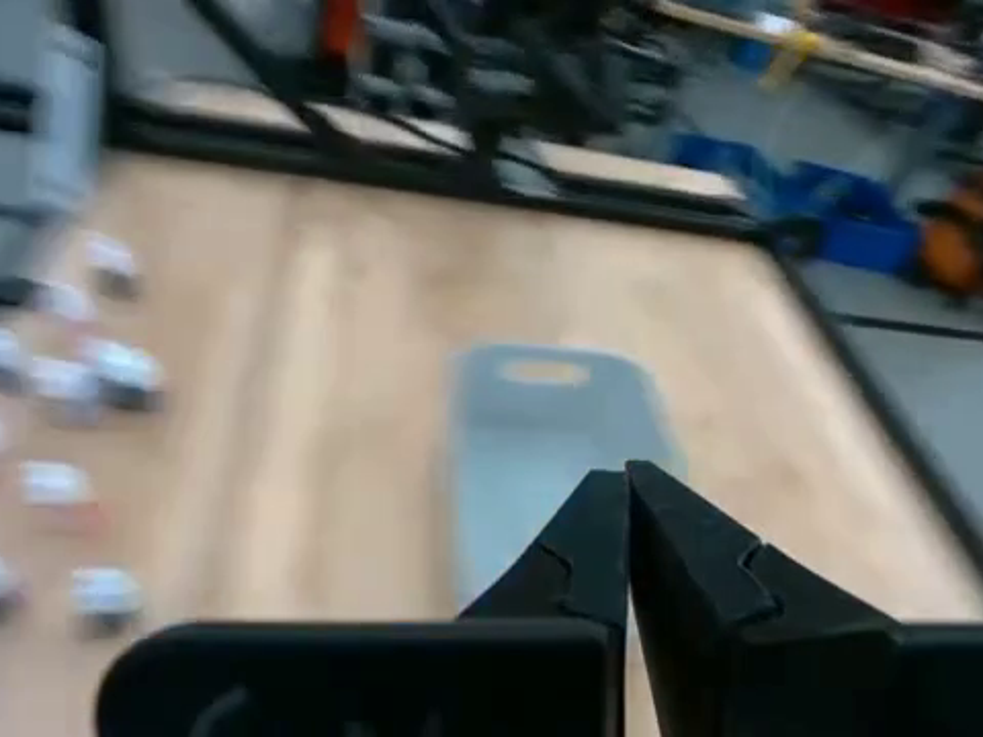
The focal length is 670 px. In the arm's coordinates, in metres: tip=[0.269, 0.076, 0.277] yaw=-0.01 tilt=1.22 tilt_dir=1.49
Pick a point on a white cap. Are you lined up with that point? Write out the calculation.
White cap: pixel (103, 590)
Spot straight below the gripper: below the picture
Error right in the picture ≈ -0.186 m
Error up in the picture ≈ 0.098 m
Picture right, in the arm's axes = (cos(yaw), sin(yaw)) = (cos(-0.01), sin(-0.01)) = (1.000, -0.010)
Picture up, in the arm's axes = (-sin(yaw), cos(yaw)) = (0.010, 1.000)
Move = error right · picture right + error up · picture up = -0.186 · (1.000, -0.010) + 0.098 · (0.010, 1.000) = (-0.185, 0.100) m
Target = tip + move = (0.269, 0.076) + (-0.185, 0.100) = (0.084, 0.176) m
Length of the move = √((-0.185)² + 0.100²) = 0.210 m
Lined up (within 0.02 m)? 0.210 ≥ 0.02, so no
